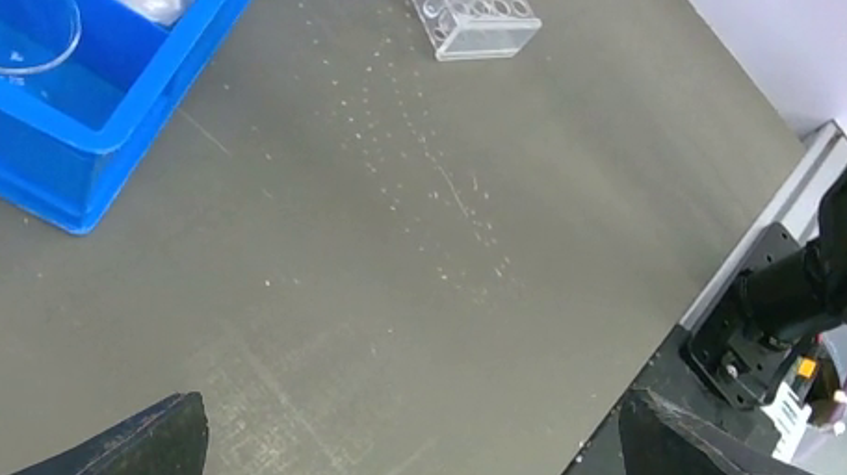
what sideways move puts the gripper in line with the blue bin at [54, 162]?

0.147 m left

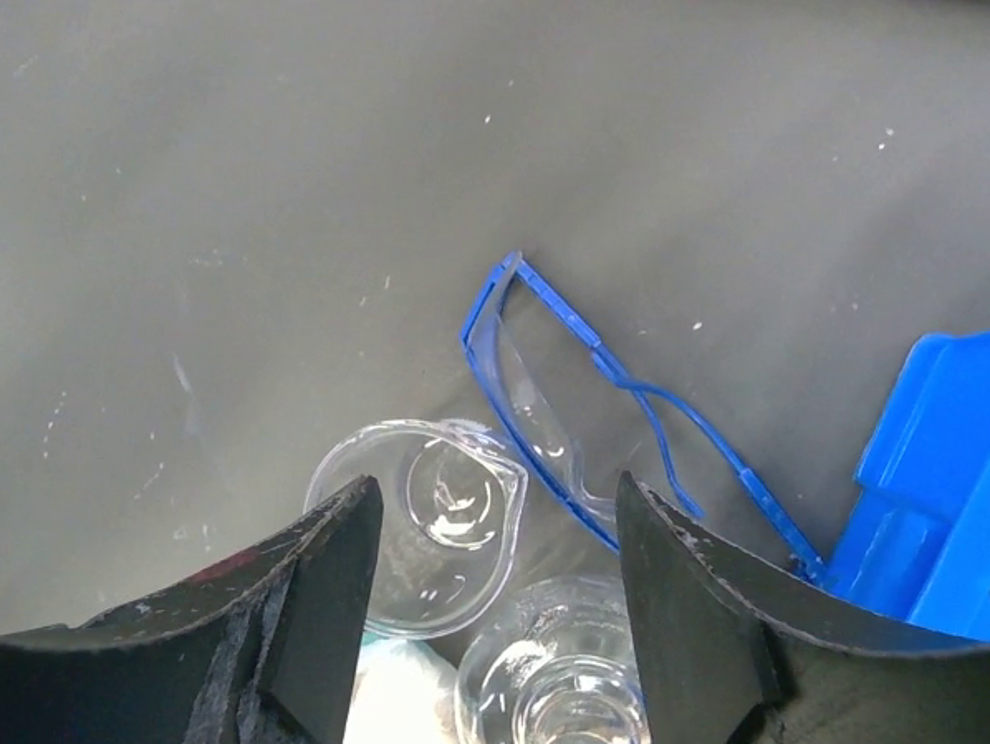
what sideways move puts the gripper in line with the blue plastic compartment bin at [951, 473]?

0.113 m right

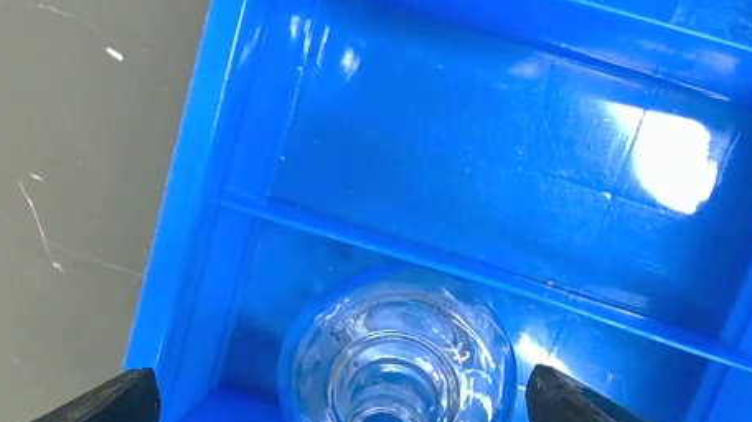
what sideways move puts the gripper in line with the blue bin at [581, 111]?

0.087 m right

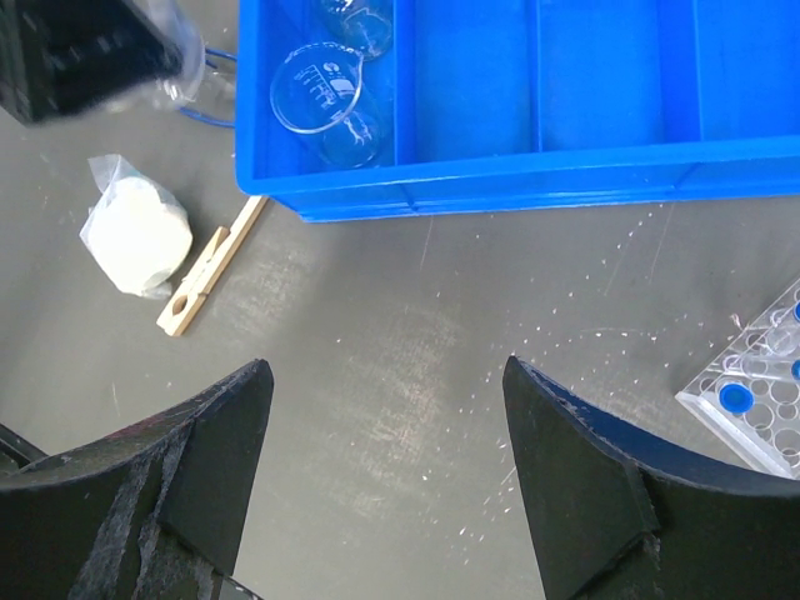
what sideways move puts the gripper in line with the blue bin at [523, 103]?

0.089 m right

